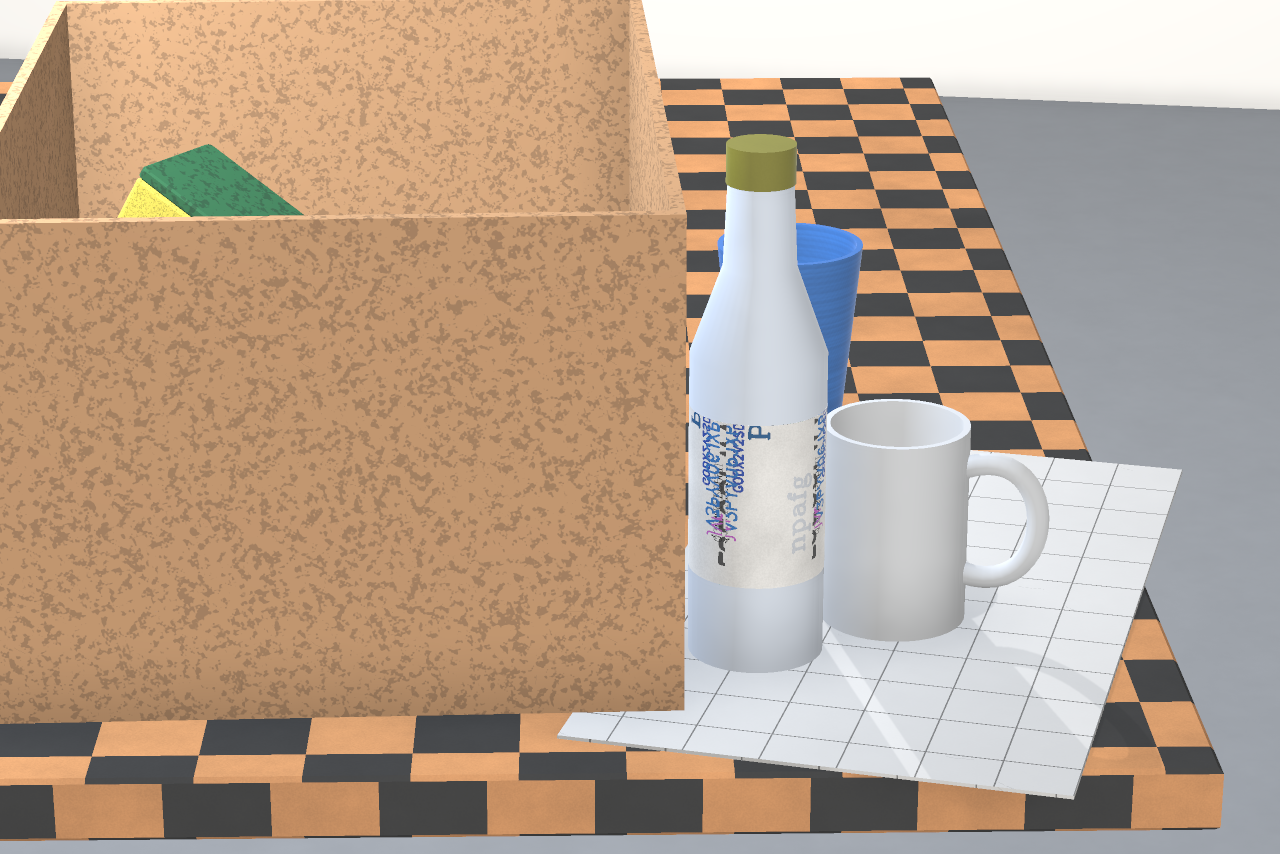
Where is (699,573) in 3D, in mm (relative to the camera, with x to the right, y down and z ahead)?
(26, 64, 1450)

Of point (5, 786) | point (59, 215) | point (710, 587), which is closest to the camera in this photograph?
point (5, 786)

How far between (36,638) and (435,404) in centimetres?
19.7

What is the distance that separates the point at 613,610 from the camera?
1.398 meters

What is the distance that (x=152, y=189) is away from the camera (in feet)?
5.111

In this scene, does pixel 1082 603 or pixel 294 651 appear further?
pixel 1082 603

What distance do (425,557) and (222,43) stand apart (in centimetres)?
42.7

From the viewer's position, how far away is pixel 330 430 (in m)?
1.365

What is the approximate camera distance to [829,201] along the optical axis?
2.150 metres

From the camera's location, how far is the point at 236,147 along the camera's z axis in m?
1.727

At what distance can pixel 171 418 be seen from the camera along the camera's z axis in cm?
136.0

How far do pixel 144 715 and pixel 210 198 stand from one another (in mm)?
280

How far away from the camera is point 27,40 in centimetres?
511.4

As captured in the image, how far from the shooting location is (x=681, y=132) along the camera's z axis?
90.97 inches

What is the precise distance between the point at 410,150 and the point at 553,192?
0.078m

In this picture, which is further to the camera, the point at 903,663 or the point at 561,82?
the point at 561,82

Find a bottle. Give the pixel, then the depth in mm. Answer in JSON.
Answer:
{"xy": [757, 433], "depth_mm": 1413}

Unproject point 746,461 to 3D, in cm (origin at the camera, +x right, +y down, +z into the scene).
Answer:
(4.5, 1.5, 141.8)
